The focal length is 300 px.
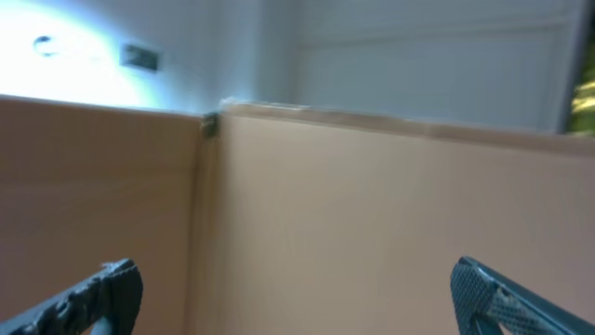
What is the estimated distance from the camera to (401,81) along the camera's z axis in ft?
7.13

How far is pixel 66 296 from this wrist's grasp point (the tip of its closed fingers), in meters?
0.06

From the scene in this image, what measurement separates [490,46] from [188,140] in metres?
1.99

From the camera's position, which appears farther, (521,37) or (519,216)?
(521,37)

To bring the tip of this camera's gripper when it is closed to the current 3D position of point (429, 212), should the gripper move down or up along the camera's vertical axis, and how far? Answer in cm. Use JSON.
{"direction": "down", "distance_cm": 5.3}

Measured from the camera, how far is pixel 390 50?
7.259 feet

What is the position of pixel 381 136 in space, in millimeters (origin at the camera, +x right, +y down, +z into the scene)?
(172, -66, 626)

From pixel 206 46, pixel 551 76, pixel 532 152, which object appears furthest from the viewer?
pixel 206 46

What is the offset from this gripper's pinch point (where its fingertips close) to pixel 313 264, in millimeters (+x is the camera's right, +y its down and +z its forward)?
(37, 193, 611)

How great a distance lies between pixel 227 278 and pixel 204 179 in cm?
28.8

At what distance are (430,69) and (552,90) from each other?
0.69 meters

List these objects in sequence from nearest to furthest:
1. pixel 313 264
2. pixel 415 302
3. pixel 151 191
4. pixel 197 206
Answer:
1. pixel 415 302
2. pixel 151 191
3. pixel 313 264
4. pixel 197 206

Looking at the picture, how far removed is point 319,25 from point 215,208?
86.93 inches

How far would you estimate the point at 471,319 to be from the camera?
0.08 m

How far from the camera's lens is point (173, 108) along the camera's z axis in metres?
2.25

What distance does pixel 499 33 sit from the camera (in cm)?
185.2

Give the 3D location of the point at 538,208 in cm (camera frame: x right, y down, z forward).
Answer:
(40.3, 6.9, 50.1)

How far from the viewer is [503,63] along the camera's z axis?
183.7 centimetres

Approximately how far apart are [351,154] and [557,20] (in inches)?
74.84

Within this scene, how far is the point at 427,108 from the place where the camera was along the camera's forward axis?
6.813 feet

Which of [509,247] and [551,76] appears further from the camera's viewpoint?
[551,76]

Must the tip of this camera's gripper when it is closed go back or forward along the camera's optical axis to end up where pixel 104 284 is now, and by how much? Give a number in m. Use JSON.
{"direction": "back", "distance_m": 0.019}

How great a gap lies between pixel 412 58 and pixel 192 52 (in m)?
1.63

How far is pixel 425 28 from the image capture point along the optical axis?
208.5 cm

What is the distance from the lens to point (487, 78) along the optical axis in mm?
1880

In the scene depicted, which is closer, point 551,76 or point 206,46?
point 551,76

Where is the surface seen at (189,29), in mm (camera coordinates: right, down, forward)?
(-823, -1044, 2258)
